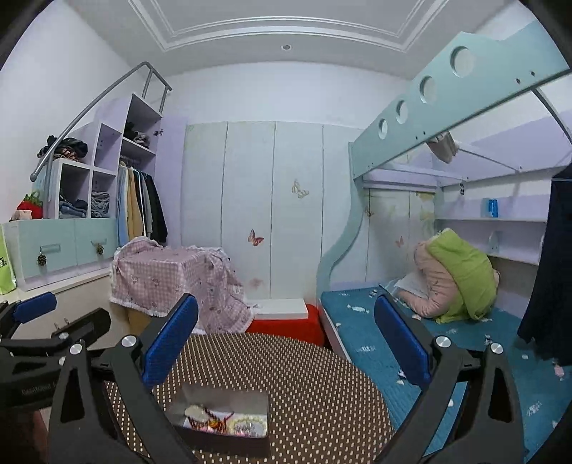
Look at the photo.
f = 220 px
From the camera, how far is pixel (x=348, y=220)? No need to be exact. 169 cm
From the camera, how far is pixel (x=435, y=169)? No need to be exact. 167 cm
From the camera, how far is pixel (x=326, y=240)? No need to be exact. 170 cm
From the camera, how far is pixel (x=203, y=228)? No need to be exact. 166 cm
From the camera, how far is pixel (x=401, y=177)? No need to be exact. 164 cm
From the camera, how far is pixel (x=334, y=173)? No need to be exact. 168 cm
